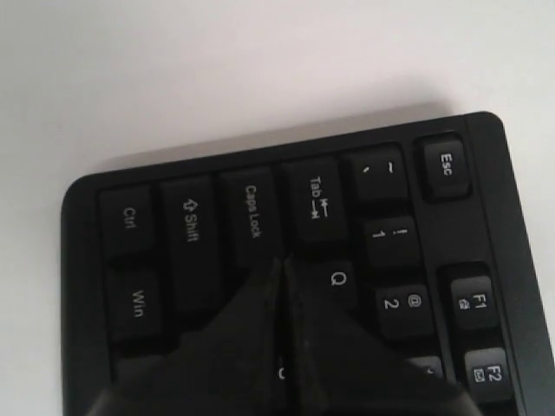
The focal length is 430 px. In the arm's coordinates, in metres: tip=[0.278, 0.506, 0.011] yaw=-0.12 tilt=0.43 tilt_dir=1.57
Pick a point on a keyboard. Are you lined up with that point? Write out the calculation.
Keyboard: pixel (397, 216)
Where the gripper would land: (283, 297)
Offset right in the picture ~ 0.033 m
Offset up in the picture ~ 0.027 m
Picture right, in the arm's axes = (cos(yaw), sin(yaw)) = (cos(-0.12), sin(-0.12)) = (0.993, -0.120)
Picture up, in the arm's axes = (-sin(yaw), cos(yaw)) = (0.120, 0.993)
Move = offset right * picture right + offset up * picture up = 0.033 * (0.993, -0.120) + 0.027 * (0.120, 0.993) = (0.036, 0.023) m
Target = tip + move = (0.278, 0.506) + (0.036, 0.023) = (0.314, 0.529) m
Length of the move = sqrt(0.036**2 + 0.023**2) = 0.043 m
Lined up (within 0.02 m)? 0.043 >= 0.02, so no
